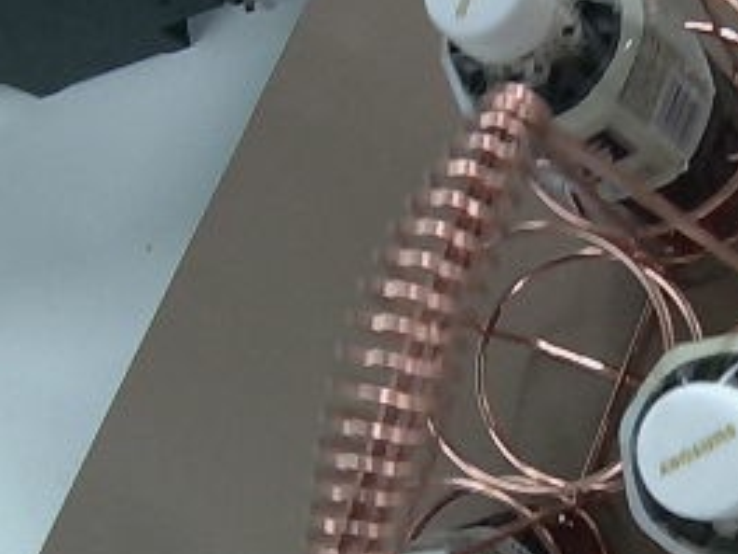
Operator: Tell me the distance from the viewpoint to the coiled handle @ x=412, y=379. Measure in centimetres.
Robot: 33.9 centimetres
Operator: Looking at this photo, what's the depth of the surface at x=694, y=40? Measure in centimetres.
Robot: 39.6 centimetres
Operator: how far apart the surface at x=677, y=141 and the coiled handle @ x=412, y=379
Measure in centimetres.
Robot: 12.6 centimetres
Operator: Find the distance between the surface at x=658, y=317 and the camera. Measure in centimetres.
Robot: 50.9 centimetres
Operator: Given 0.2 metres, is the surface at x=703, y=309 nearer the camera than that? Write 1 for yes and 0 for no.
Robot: 0
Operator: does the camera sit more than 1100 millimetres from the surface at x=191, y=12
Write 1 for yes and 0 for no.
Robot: 0
